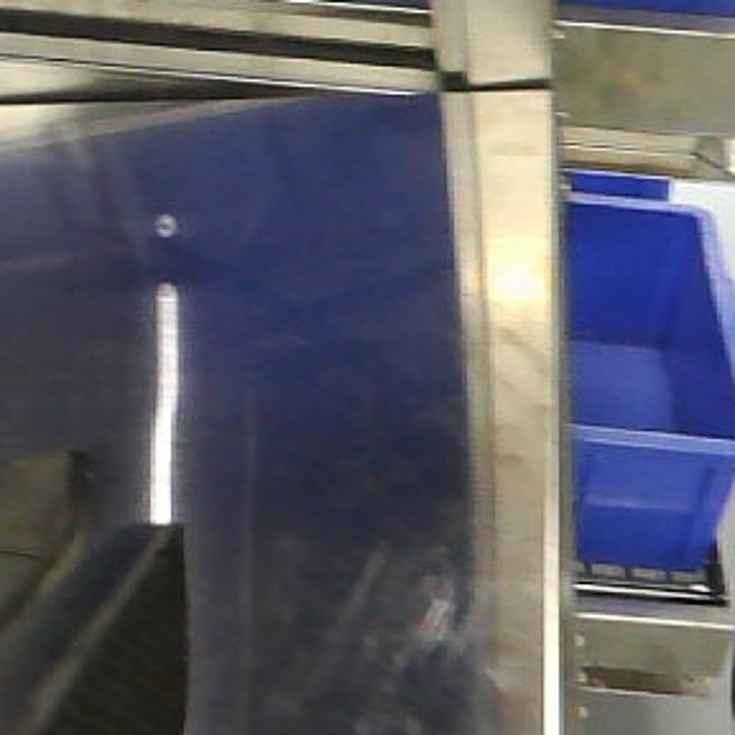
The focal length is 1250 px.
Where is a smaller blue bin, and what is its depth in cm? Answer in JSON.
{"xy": [662, 391], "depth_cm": 140.3}
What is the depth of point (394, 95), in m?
0.687
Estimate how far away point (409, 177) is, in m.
0.616
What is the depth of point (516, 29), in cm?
66.0
